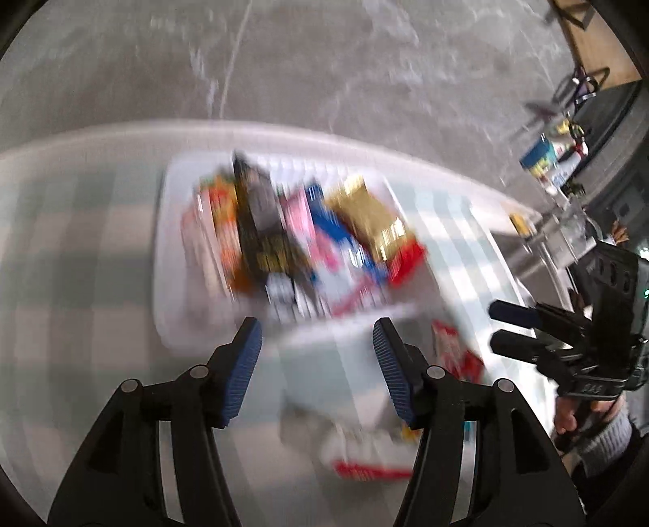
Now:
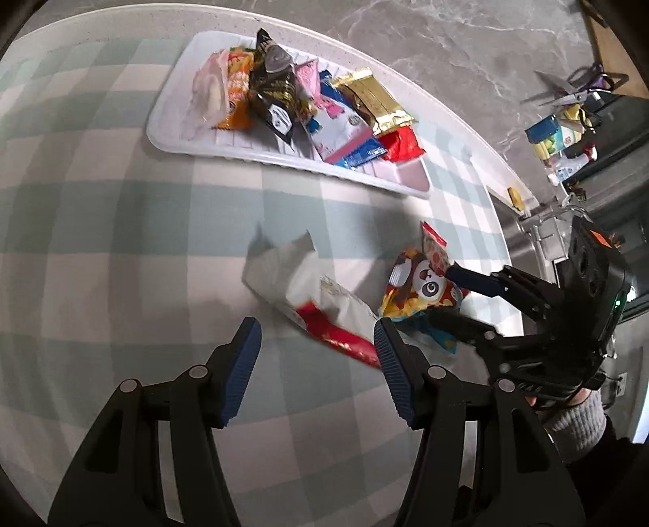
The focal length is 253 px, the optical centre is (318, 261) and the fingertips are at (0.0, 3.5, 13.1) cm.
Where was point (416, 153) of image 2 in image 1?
[419, 258]
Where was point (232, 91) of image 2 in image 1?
[225, 256]
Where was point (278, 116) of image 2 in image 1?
[279, 287]
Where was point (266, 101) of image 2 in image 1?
[262, 268]
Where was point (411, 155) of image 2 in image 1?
[414, 264]
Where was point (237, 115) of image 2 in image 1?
[235, 279]
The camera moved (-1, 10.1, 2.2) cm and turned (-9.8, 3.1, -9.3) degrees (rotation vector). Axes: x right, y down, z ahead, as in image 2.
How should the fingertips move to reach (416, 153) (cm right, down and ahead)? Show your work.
Match in image 1: (419, 258)
Lens distortion: too large to triangulate
Depth by eye: about 28.5 cm
Right of the camera: about 12.5 cm
Down from the camera: about -13.8 cm
Offset = (right, down, depth) - fingertips = (12.5, -13.8, 28.5) - (0.0, 3.5, 13.1) = (12.5, -17.3, 15.4) cm
Would closing now pinch that exact spot? no
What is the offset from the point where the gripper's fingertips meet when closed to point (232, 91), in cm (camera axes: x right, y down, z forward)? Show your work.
Match in image 1: (225, 256)
Lens distortion: too large to triangulate
Depth by eye: about 18.6 cm
Right of the camera: about -8.0 cm
Down from the camera: about -15.8 cm
Offset = (right, down, depth) - fingertips = (-8.0, -15.8, 18.6) - (0.0, 3.5, 13.1) = (-8.0, -19.3, 5.5) cm
Would closing now pinch that exact spot? no
